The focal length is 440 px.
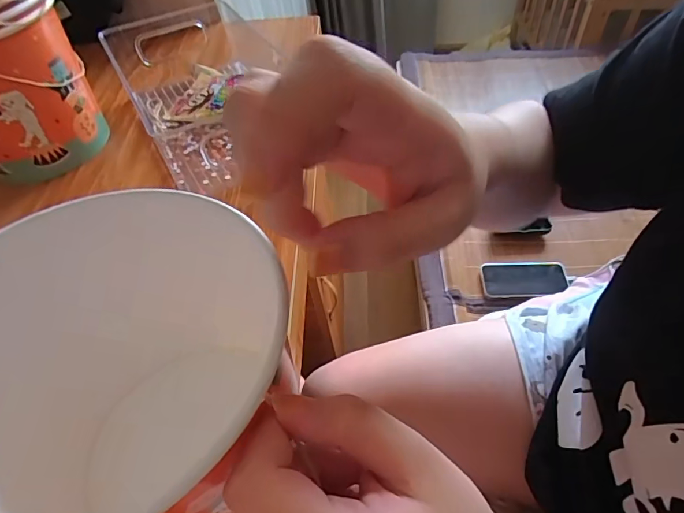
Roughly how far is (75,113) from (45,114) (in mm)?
27

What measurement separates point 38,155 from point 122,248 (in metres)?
0.30

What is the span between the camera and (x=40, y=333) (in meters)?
0.23

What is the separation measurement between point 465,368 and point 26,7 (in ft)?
1.73

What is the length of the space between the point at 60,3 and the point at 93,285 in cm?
61.4

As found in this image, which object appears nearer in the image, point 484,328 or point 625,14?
point 484,328

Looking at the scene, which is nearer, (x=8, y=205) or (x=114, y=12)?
(x=8, y=205)

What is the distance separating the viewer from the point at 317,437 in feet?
0.50

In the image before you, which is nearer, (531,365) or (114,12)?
(531,365)

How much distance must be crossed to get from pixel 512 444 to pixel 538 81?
108.7 centimetres

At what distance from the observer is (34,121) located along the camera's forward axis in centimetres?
44.5

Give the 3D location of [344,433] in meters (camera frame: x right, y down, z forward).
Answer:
(0.002, 0.064, 0.154)

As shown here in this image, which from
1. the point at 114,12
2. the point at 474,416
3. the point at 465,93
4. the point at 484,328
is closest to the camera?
the point at 474,416

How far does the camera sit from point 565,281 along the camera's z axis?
28.47 inches

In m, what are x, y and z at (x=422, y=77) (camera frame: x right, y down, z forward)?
(0.221, -0.472, 1.190)

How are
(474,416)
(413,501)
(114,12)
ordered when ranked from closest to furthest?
(413,501) → (474,416) → (114,12)

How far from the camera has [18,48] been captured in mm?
409

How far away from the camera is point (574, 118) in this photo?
33.0 centimetres

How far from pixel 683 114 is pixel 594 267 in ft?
1.62

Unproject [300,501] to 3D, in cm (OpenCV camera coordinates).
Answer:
(-1.2, 7.6, 13.2)

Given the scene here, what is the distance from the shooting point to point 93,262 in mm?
239

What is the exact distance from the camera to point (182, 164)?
46.8 cm

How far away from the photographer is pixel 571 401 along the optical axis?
1.323 ft
